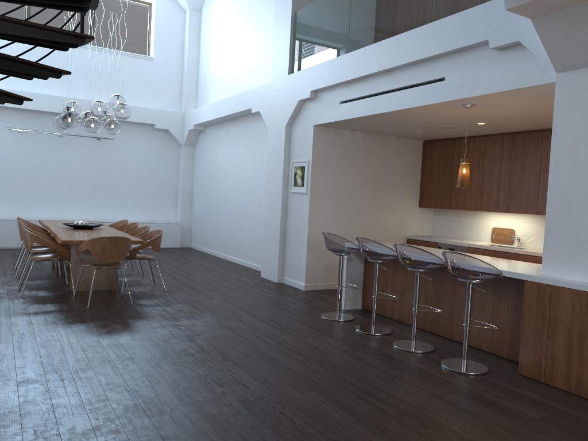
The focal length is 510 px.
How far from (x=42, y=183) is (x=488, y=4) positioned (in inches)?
395

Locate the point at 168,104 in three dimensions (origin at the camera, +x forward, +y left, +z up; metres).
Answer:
(12.72, 3.13, 2.89)

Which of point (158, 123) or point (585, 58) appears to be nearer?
point (585, 58)

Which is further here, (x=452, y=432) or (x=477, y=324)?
(x=477, y=324)

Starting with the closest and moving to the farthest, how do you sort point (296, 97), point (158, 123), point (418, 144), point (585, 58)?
point (585, 58) → point (296, 97) → point (418, 144) → point (158, 123)

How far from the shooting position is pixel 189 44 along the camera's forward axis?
12576mm

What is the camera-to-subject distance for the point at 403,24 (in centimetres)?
592

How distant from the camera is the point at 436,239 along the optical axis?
8144mm

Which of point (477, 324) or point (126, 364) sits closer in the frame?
point (126, 364)

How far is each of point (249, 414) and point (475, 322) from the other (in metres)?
2.77

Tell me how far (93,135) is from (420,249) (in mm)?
9521

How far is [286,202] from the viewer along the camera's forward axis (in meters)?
8.29

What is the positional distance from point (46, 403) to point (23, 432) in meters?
0.40

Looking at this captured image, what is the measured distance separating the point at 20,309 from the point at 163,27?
8.97 meters

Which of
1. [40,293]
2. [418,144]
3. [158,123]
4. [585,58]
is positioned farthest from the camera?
[158,123]

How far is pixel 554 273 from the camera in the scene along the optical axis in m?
4.19

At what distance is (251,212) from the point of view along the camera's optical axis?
990cm

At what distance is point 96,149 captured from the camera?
11928mm

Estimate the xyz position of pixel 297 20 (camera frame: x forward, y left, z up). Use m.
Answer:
(8.05, -0.05, 3.16)

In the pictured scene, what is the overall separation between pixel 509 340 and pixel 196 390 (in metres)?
2.91

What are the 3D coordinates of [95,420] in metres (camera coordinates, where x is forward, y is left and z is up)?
(3.06, 1.19, -1.20)

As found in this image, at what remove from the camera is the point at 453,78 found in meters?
5.30

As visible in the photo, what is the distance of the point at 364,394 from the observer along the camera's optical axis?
146 inches
